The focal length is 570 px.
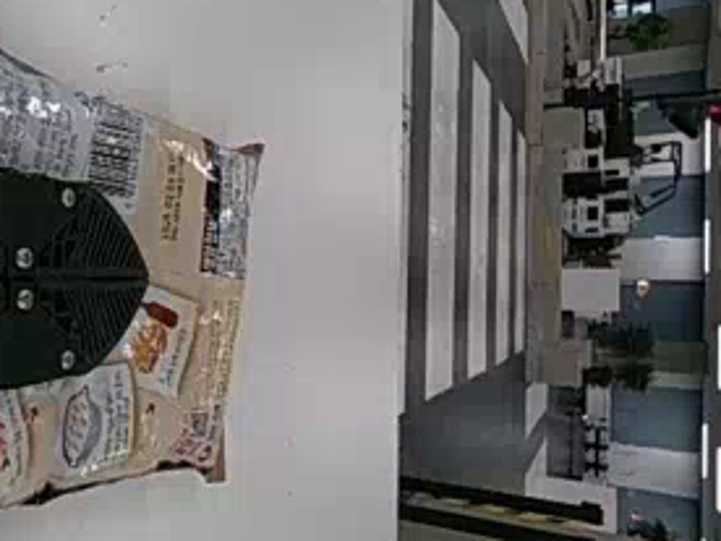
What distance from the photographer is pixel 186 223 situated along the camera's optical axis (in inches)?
10.04

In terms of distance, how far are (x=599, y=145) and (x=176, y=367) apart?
9350 millimetres

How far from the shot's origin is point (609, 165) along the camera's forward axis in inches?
366.69

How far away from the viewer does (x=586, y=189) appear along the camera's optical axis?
8886 millimetres

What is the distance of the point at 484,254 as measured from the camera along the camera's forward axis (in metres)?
4.459

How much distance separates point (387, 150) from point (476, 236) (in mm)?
3740

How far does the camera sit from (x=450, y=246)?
358.5 cm

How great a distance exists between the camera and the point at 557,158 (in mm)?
7646

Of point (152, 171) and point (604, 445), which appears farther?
point (604, 445)

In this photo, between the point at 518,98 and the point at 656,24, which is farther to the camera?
the point at 656,24

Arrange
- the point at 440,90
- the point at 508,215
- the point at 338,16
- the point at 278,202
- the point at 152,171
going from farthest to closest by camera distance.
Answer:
the point at 508,215, the point at 440,90, the point at 338,16, the point at 278,202, the point at 152,171

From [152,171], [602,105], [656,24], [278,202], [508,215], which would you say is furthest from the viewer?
[656,24]

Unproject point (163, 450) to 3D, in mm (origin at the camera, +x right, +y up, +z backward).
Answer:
(-85, -78, -238)

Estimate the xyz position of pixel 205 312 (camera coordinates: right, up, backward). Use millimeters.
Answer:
(-74, -20, -263)

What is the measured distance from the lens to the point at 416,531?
2489mm

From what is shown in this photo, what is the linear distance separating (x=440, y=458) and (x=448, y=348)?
0.656m

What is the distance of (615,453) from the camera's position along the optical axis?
13256 millimetres

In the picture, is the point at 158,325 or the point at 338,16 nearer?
the point at 158,325

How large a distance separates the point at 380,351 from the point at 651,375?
46.879ft

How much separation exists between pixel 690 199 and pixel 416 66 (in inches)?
480.16

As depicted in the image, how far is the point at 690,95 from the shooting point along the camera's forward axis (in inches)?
228.57

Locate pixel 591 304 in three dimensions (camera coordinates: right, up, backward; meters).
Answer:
(3.314, -0.493, -8.472)

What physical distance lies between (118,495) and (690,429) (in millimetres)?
14783
